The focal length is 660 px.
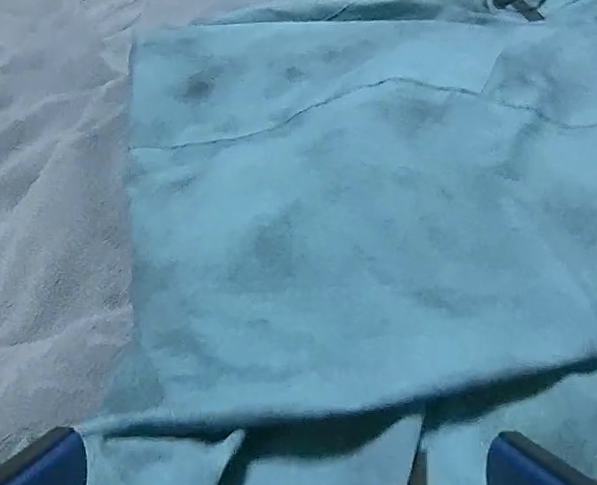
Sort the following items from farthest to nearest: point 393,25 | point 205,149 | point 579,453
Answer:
point 393,25
point 205,149
point 579,453

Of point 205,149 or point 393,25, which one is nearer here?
point 205,149

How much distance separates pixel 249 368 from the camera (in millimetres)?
245

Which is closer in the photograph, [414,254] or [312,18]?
[414,254]

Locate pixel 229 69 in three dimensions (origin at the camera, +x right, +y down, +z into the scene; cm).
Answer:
(-4.4, -11.2, 41.9)

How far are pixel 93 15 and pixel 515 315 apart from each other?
549 mm

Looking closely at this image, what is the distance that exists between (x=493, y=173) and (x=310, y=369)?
149mm

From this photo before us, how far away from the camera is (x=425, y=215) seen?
0.311 m

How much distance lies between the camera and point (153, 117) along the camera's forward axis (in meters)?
0.390

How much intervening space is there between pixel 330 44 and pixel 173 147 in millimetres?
144

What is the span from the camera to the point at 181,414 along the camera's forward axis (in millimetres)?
222

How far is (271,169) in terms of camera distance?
1.128 ft

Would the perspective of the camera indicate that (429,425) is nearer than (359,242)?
Yes

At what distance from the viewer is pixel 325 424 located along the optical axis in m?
0.242

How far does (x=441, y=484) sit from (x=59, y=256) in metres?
0.226

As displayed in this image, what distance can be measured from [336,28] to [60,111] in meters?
0.218

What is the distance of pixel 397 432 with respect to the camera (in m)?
0.234

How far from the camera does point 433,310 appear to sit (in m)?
0.272

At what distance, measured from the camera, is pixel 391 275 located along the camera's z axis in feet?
0.947

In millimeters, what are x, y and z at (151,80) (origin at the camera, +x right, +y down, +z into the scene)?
(-95, -106, 415)

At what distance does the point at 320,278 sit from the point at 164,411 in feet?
0.317

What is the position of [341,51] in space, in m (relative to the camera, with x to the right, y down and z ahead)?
(0.029, -0.129, 0.432)

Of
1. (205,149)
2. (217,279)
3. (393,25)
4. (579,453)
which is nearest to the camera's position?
(579,453)
